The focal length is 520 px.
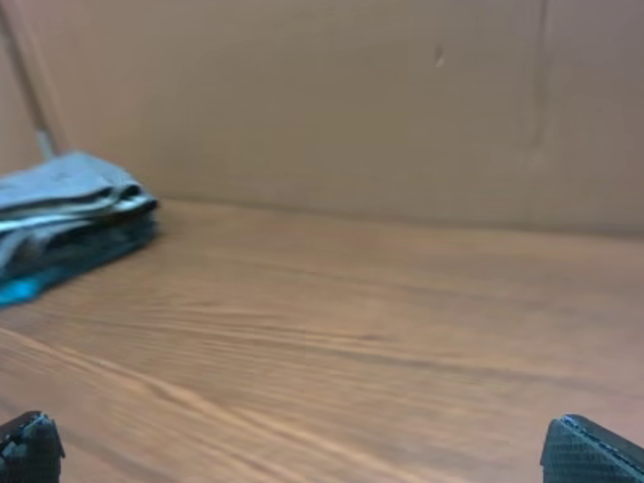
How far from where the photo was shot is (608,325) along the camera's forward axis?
430 millimetres

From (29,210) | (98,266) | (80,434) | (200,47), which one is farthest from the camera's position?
(200,47)

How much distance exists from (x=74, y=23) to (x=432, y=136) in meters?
0.607

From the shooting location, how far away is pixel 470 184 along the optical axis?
24.36 inches

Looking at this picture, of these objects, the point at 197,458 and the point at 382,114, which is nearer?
the point at 197,458

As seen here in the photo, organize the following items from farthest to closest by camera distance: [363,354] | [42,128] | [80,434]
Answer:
1. [42,128]
2. [363,354]
3. [80,434]

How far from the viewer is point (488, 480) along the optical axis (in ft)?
1.003

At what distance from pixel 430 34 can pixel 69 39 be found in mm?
614

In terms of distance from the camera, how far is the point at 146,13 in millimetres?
728

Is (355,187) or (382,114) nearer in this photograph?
(382,114)

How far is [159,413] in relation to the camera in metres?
0.390

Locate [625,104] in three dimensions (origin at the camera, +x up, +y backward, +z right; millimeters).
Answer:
(131, -509, 291)

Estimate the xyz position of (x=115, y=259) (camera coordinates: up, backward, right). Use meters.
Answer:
(-0.024, -0.670, -0.271)

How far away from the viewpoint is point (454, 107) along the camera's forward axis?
58.2cm

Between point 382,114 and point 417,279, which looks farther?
point 382,114

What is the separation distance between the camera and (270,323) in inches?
19.22

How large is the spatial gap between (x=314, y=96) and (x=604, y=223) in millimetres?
366

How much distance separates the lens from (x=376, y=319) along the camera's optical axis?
0.478 metres

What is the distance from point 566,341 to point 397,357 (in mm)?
134

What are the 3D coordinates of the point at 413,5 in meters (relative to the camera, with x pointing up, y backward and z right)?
(0.247, -0.550, 0.095)

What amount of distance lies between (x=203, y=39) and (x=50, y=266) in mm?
358

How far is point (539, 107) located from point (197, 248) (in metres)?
0.437

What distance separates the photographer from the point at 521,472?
0.308 metres
